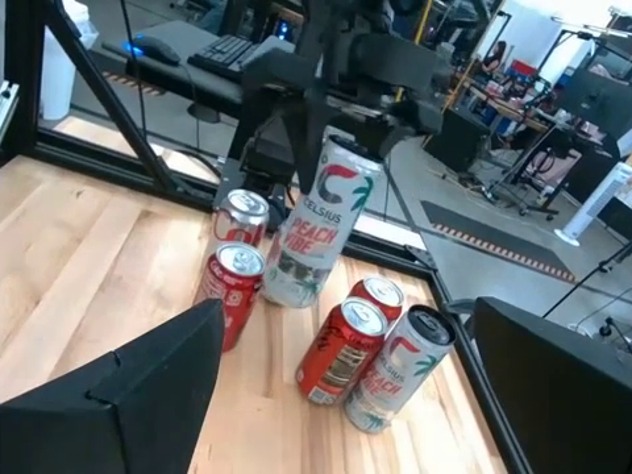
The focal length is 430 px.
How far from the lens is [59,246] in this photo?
1.723 feet

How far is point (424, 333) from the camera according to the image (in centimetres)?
41.7

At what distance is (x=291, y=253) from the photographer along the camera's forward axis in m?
0.403

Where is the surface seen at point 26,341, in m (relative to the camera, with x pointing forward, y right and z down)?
(0.409, -0.281, 0.102)

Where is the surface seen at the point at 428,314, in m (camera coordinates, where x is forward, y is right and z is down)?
(0.446, 0.117, 0.080)

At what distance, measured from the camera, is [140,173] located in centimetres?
70.2

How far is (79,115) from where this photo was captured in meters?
2.527

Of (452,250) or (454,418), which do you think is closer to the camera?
(454,418)

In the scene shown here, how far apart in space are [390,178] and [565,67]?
110.56 inches

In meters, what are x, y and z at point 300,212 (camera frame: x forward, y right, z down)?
(0.383, -0.014, -0.022)

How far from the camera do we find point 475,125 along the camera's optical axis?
4.619 meters

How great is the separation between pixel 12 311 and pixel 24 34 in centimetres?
36.6

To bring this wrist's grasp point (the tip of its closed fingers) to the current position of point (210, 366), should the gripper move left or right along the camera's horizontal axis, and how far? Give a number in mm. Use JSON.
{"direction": "left", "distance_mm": 33}

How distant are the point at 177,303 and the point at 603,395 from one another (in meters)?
0.513

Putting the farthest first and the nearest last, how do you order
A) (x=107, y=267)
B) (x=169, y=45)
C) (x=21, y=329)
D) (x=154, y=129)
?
(x=154, y=129)
(x=169, y=45)
(x=107, y=267)
(x=21, y=329)

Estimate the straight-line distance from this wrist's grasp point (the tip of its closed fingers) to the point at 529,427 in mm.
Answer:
45

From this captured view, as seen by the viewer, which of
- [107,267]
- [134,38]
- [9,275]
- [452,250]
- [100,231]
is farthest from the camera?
[452,250]

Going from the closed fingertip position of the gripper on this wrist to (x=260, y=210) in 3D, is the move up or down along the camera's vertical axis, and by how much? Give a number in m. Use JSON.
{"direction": "up", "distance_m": 0.054}

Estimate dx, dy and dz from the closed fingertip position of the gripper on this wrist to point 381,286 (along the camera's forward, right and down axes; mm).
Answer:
(406, 68, 40)

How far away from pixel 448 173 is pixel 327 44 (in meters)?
4.652

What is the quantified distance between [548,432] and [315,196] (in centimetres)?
30.4

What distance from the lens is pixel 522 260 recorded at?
139.63 inches

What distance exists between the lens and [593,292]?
354.5cm

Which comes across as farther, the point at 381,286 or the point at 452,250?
the point at 452,250

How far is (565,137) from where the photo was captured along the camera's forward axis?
175.34 inches

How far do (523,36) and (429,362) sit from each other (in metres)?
5.660

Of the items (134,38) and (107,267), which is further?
(134,38)
